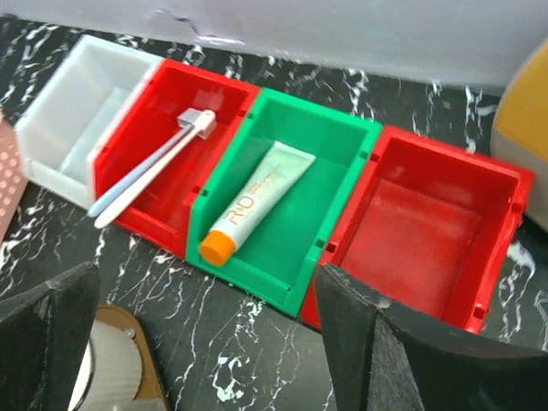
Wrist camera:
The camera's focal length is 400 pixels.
What depth would a depth sensor at the camera report for the white toothpaste tube located at (286, 162)? Tell me briefly. Answer: About 0.427 m.
Please work out how wide the white toothpaste tube located at (286, 162) is. Answer in a sentence. Answer: I'd estimate 0.032 m.
Determine the distance from the slim white plastic toothbrush located at (204, 122) to the white toothpaste tube located at (286, 162). Tell me briefly. Answer: roughly 0.107 m
